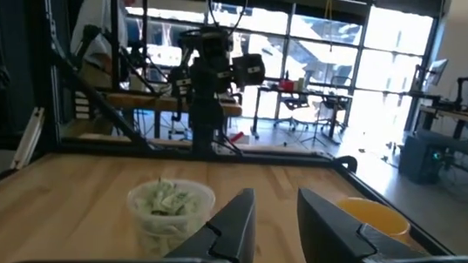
tool-frame up/down offset to the orange cup ... 5.5 inches down
the orange cup left-right relation to gripper ... right
the orange cup distance from viewpoint ... 13.9 inches
